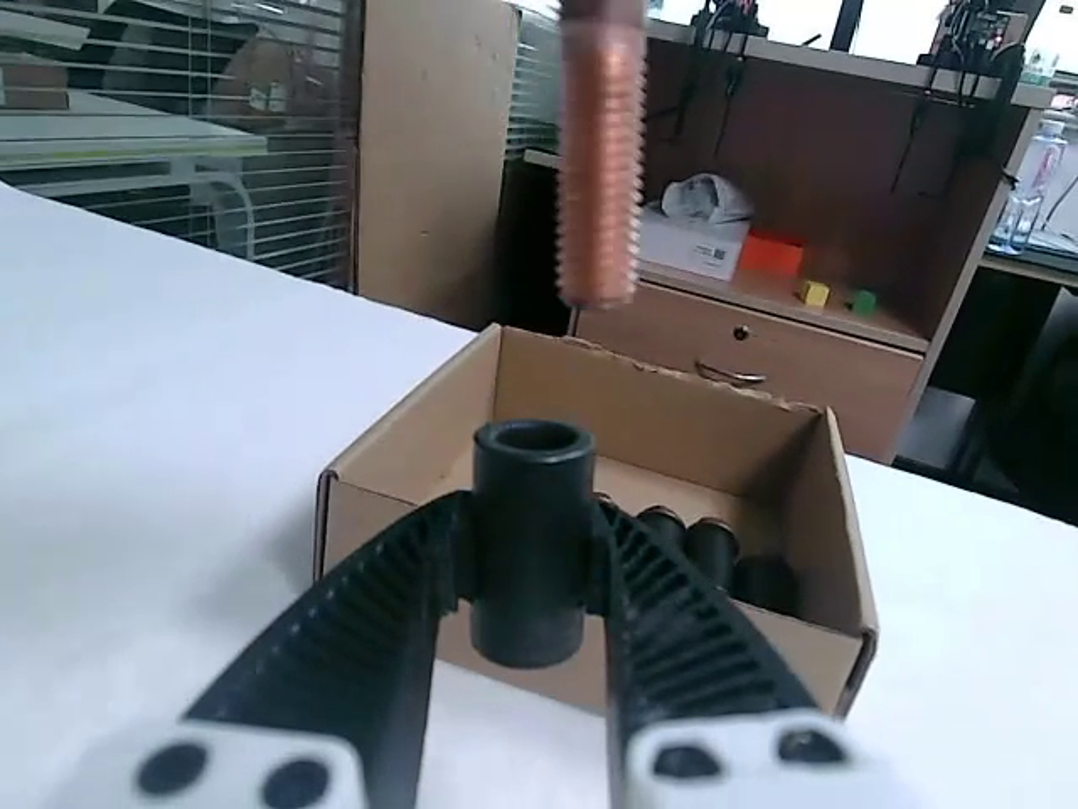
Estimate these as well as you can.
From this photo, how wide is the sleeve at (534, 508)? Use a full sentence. From the image, the width of the sleeve at (534, 508) is estimated at 19 mm.
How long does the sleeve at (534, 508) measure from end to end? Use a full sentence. The longest visible dimension of the sleeve at (534, 508) is 42 mm.
